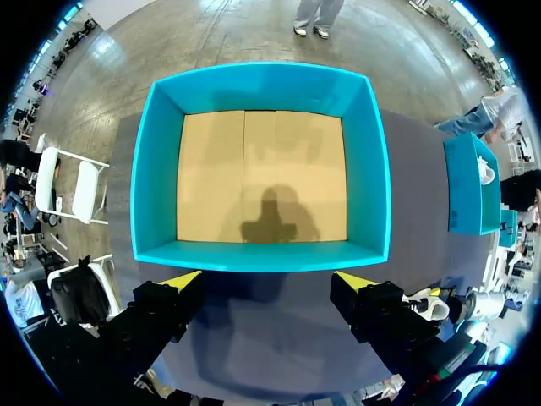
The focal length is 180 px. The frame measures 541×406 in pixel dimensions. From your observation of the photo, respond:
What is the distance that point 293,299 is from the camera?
34.5cm

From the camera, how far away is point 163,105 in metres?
0.249

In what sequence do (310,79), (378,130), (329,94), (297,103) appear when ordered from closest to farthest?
1. (378,130)
2. (310,79)
3. (329,94)
4. (297,103)

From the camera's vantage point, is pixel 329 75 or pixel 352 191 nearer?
pixel 329 75

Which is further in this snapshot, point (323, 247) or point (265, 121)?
point (265, 121)

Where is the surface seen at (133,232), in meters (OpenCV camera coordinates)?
(-0.198, 0.037, 0.204)

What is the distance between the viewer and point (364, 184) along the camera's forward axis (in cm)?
27.1

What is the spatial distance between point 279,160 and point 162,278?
375mm

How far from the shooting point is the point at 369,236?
0.829 ft

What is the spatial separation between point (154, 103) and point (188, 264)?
10.54 inches

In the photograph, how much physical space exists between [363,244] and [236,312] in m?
0.300

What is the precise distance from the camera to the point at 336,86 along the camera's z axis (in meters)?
0.243

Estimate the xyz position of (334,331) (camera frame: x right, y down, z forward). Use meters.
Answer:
(0.163, 0.312, 0.345)

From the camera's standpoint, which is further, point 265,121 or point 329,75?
point 265,121

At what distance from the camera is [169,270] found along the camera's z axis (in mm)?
343

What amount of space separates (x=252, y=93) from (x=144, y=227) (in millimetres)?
297

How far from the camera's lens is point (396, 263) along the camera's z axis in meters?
0.348

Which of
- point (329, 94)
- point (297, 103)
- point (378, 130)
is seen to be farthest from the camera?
point (297, 103)

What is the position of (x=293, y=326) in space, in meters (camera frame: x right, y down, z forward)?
(0.057, 0.278, 0.345)

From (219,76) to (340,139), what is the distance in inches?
10.62

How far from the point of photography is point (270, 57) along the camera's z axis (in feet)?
3.647

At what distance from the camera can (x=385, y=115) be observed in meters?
0.350

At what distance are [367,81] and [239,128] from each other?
10.37 inches
